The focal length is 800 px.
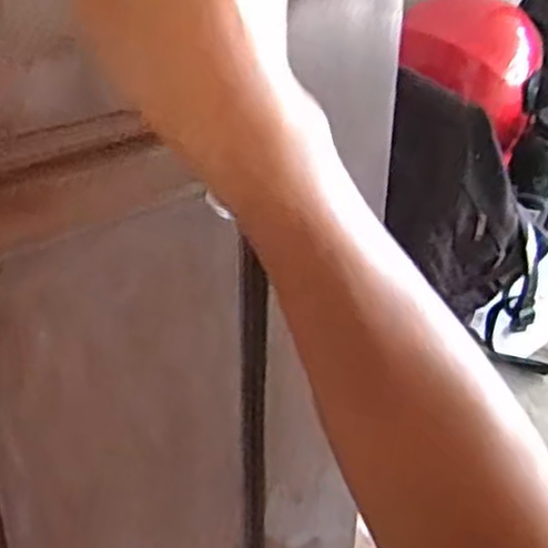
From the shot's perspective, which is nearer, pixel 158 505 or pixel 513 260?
pixel 158 505

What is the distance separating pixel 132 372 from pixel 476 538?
30.3 cm

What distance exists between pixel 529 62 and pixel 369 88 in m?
0.766

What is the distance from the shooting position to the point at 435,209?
1.057 m

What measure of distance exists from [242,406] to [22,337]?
22.8 cm

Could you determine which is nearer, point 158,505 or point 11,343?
point 11,343

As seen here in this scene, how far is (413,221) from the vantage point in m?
1.086

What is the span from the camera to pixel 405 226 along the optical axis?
1.095 metres

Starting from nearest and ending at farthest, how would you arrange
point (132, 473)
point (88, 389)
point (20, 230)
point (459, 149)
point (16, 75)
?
point (16, 75)
point (20, 230)
point (88, 389)
point (132, 473)
point (459, 149)

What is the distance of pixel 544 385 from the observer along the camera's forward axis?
1202 millimetres

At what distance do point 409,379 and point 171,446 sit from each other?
0.369 meters

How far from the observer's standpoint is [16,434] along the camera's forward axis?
1.733 feet

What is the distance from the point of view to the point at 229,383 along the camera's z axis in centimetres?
64.9

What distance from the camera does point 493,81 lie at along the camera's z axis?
1.254 metres

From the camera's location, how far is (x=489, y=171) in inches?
39.89

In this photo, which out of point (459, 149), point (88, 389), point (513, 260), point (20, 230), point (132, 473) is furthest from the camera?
point (513, 260)

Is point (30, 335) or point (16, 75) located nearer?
point (16, 75)

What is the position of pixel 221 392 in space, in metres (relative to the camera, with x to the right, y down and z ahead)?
(-0.042, 0.094, 0.649)

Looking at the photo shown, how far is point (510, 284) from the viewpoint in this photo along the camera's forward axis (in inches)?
48.21

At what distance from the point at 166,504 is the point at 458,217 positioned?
0.561 meters

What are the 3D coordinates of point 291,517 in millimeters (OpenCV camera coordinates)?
(16, 230, 784)

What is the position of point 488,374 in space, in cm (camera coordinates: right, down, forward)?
(8.8, 4.1, 33.2)

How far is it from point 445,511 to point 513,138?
1100 mm
